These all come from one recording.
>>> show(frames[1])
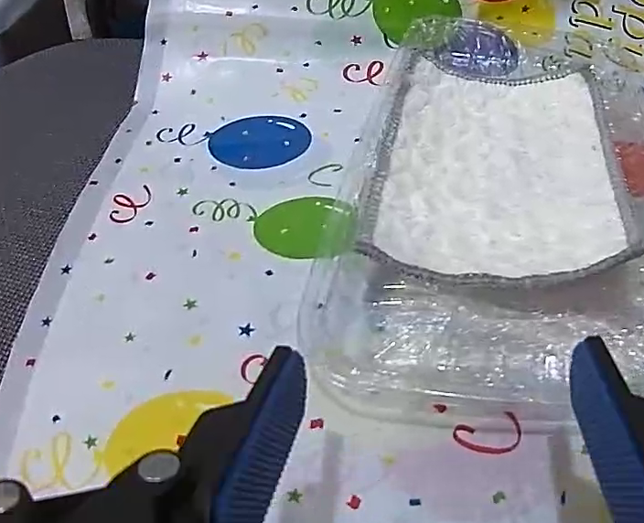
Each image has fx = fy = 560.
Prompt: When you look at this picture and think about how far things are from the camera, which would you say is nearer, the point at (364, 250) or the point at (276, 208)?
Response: The point at (364, 250) is nearer.

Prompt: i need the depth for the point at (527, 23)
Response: It's 0.299 meters away.

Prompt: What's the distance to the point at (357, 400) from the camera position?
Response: Estimated at 0.172 meters.

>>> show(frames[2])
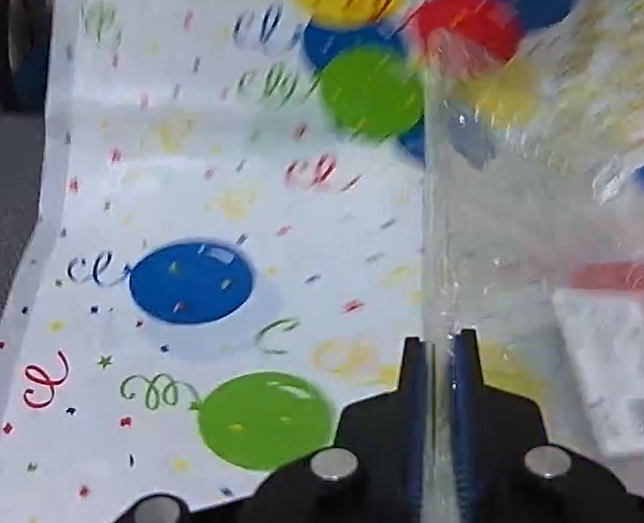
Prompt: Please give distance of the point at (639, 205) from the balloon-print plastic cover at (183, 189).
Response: Around 0.216 meters.

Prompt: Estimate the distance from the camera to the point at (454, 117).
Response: Its depth is about 0.258 meters.

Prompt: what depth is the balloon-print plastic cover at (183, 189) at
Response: I'd say 0.250 meters.

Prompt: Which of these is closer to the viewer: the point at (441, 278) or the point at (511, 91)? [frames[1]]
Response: The point at (441, 278) is the nearer one.

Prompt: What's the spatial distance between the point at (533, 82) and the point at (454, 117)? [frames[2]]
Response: About 0.049 meters, straight-line.

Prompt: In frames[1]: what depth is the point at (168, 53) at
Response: The point at (168, 53) sits about 0.304 meters away.

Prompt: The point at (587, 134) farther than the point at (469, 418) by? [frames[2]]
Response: The point at (587, 134) sits 0.178 meters further back.

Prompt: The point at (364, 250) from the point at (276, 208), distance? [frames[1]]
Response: It comes to 0.067 meters.

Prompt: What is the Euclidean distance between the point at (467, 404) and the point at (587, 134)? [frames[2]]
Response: Roughly 0.228 meters in a straight line.

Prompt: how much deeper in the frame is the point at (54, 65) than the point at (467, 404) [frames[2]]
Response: Something like 0.141 meters.

